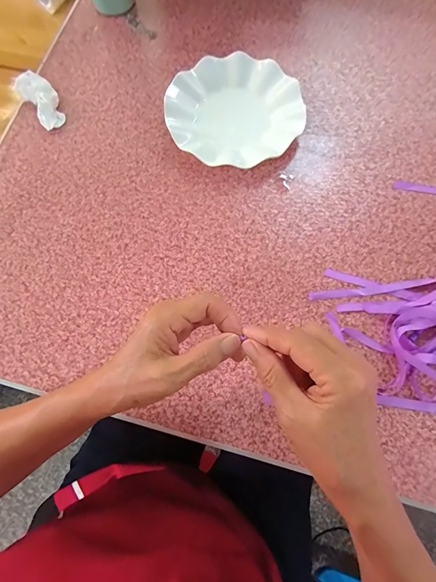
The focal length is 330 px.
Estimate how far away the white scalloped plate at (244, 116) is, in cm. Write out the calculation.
Edge pixels: (164, 109), (306, 109)
Real span ~ 19.7 cm
Span in pixels = 306 - 164 = 142 px
Depth = focal length * real span / span in pixels = 330 * 19.7 / 142 = 45.8 cm
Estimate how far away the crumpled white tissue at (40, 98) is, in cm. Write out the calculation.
Edge pixels: (20, 74), (63, 124)
Real span ~ 9.5 cm
Span in pixels = sqrt((63 - 20)**2 + (124 - 74)**2) = 66 px
Depth = focal length * real span / span in pixels = 330 * 9.5 / 66 = 47.5 cm
